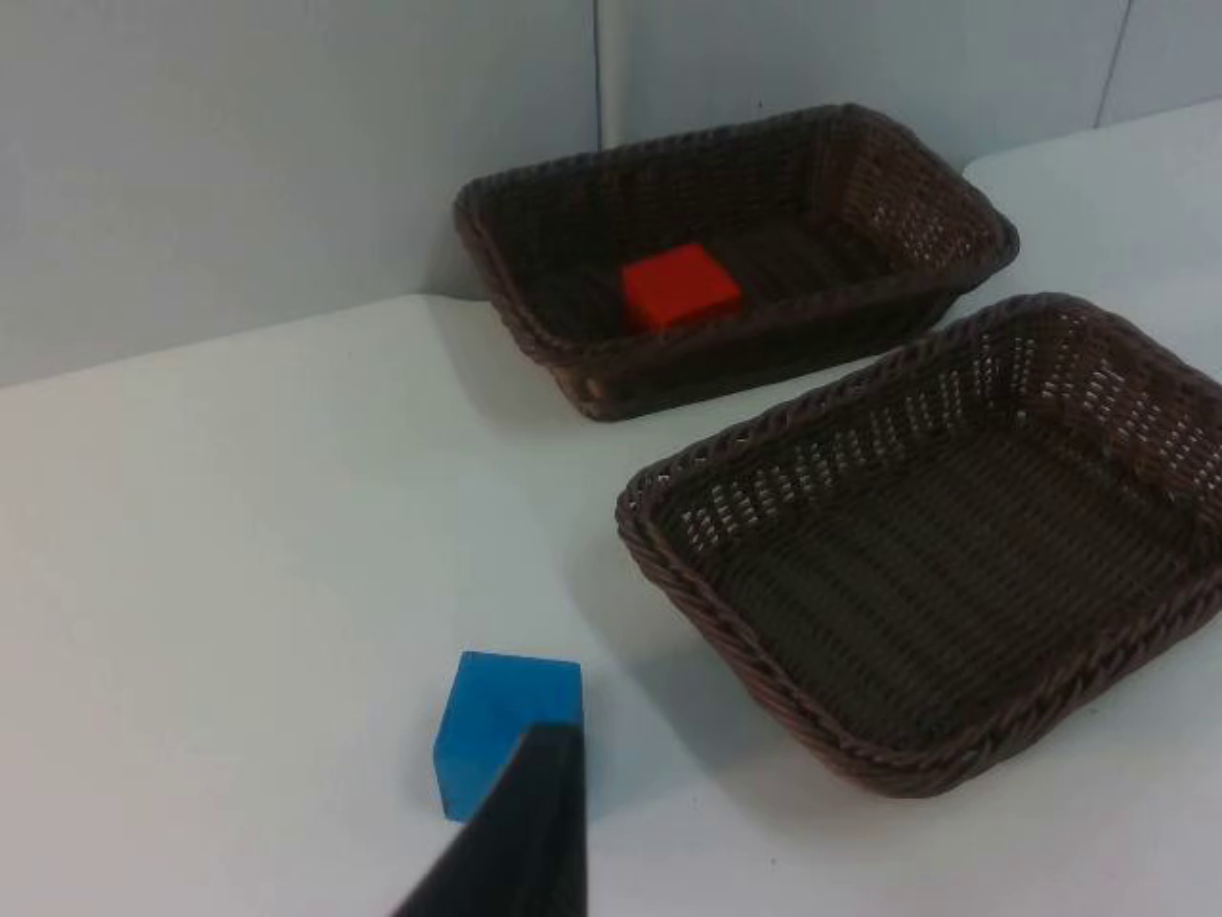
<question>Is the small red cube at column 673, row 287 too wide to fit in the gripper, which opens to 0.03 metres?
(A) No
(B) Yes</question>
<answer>B</answer>
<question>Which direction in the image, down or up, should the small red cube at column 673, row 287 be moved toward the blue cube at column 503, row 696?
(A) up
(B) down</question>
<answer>B</answer>
